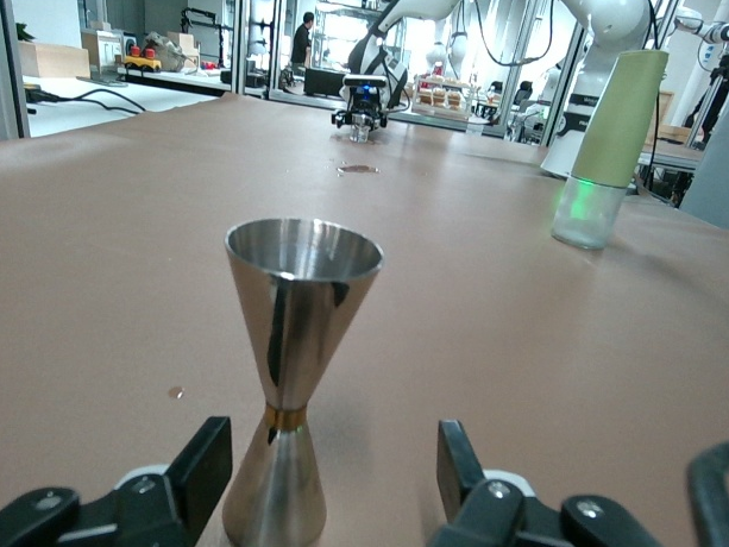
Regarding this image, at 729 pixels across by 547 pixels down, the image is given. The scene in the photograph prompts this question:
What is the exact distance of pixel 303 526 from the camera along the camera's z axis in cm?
17.4

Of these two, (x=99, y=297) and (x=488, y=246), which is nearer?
(x=99, y=297)

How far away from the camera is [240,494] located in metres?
0.17

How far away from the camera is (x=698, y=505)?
225mm

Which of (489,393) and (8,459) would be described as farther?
(489,393)

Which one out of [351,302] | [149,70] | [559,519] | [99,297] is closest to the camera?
[559,519]

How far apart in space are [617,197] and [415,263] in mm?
303

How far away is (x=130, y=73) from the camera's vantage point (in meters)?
2.21

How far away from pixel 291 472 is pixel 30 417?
13.4cm

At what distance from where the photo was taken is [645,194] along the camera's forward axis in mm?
1077

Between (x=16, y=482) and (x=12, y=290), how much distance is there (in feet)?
0.56

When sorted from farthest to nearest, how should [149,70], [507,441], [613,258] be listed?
[149,70]
[613,258]
[507,441]

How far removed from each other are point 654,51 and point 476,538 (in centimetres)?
60.6

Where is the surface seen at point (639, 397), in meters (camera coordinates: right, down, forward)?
(0.183, 0.083, 0.304)

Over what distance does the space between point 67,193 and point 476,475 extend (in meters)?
0.52

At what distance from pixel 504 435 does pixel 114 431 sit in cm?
19.7

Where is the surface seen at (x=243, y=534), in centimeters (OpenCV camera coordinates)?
(-4.6, 9.8, 17.1)

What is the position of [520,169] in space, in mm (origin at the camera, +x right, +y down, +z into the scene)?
(385, -257, 1139)

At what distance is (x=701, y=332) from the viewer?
413 mm

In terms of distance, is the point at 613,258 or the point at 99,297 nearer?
the point at 99,297

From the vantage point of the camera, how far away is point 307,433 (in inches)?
6.79

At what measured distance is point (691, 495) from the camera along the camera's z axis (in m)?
0.23

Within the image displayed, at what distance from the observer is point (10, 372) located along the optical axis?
23.4 cm
